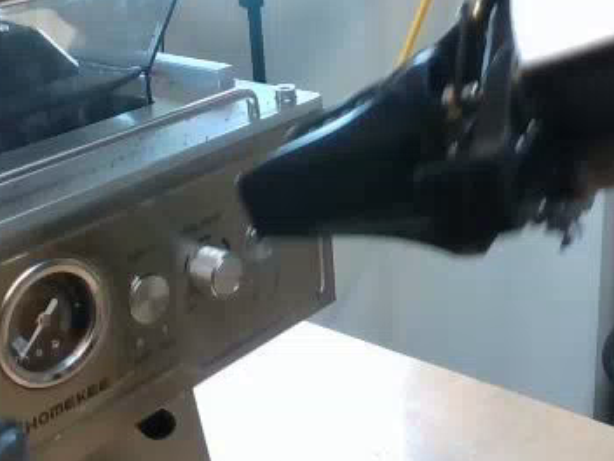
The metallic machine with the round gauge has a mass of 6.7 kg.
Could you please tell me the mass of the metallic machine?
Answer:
6.7 kg
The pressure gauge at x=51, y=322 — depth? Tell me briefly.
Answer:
36.4 cm or so.
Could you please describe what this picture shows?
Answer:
A black robotic gripper is held near the front panel of a metallic machine that has a round gauge and silver knobs, with a pale surface below.
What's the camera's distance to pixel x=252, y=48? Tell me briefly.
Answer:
Roughly 138.2 cm from the viewpoint.
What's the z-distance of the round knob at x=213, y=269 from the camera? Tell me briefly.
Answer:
Somewhere near 40.7 cm.
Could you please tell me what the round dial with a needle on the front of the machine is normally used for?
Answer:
Showing a pressure reading
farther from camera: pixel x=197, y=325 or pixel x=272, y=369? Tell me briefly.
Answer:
Probably pixel x=272, y=369.
